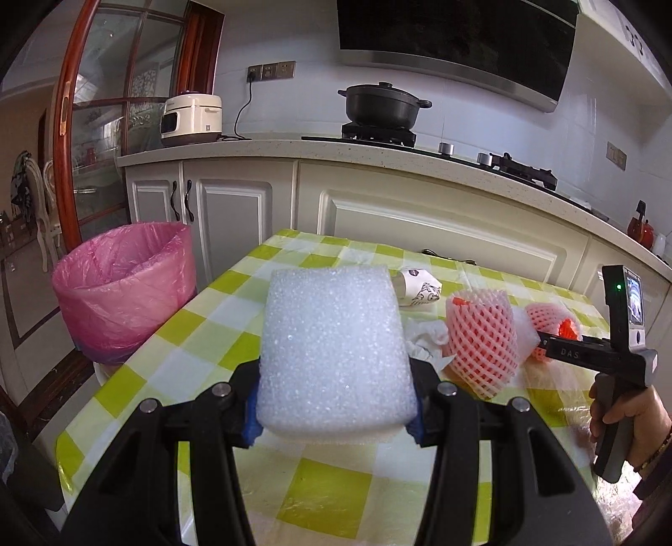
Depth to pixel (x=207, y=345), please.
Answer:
The distance from the camera to pixel (x=207, y=345) is 25.1cm.
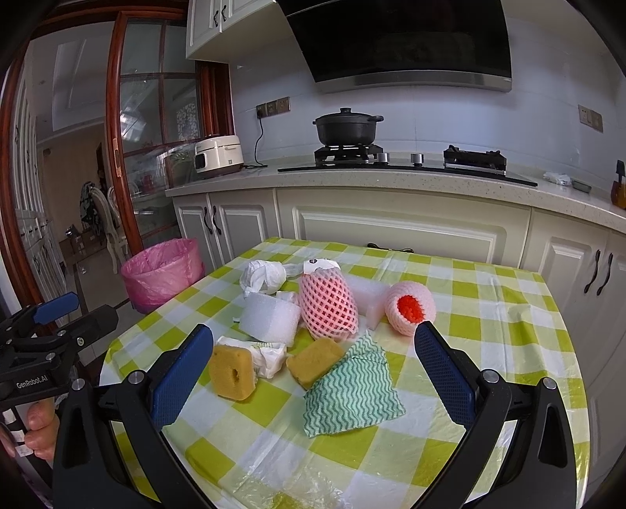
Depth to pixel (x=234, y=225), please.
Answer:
The distance from the camera to pixel (x=234, y=225) is 92.4cm.
